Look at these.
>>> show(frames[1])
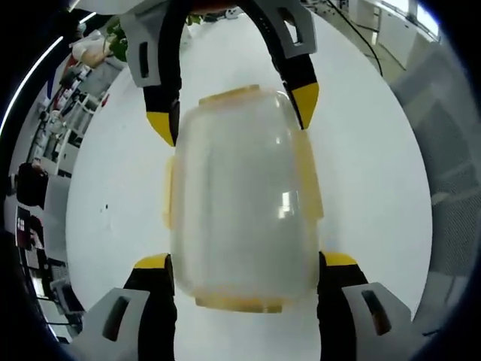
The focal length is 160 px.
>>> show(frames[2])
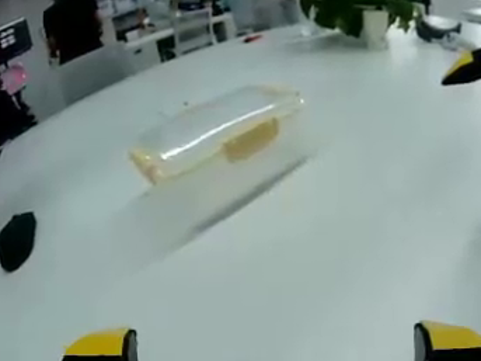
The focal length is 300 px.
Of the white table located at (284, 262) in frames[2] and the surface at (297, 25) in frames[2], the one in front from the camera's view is the white table located at (284, 262) in frames[2].
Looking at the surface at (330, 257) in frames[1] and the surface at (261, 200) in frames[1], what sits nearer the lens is the surface at (330, 257) in frames[1].
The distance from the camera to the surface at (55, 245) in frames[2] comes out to 30.5 centimetres.
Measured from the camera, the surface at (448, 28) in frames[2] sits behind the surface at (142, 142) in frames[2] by 40.4 centimetres.
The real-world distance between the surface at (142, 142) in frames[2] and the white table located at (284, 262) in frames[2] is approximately 17.8 centimetres.
